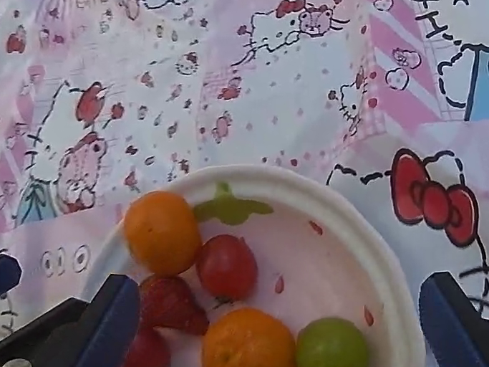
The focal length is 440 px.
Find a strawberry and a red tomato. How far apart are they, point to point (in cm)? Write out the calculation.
Strawberry: pixel (167, 299), depth ≈ 21.6 cm
Red tomato: pixel (227, 267), depth ≈ 20.7 cm
Difference across the image ≈ 3.9 cm
Depth difference = 21.6 - 20.7 = 0.9 cm
Distance = √(difference across the image² + depth difference²) = √(3.9² + 0.9²) = 4.0 cm
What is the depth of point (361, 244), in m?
0.184
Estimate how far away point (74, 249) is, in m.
0.271
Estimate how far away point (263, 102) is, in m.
0.247
